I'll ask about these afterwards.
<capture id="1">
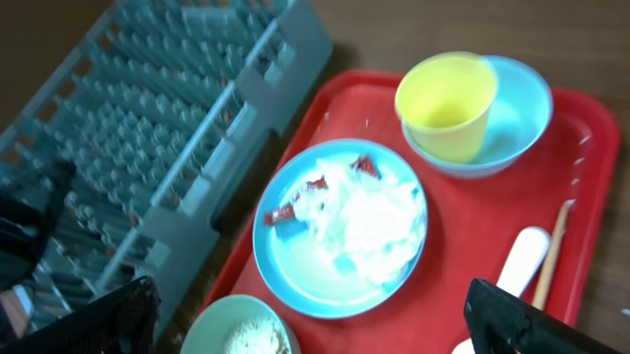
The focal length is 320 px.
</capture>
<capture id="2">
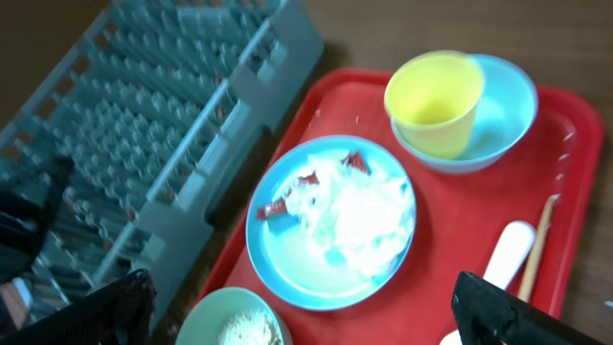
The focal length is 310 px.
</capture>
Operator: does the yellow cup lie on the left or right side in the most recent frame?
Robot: Right
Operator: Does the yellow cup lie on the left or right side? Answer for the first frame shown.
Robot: Right
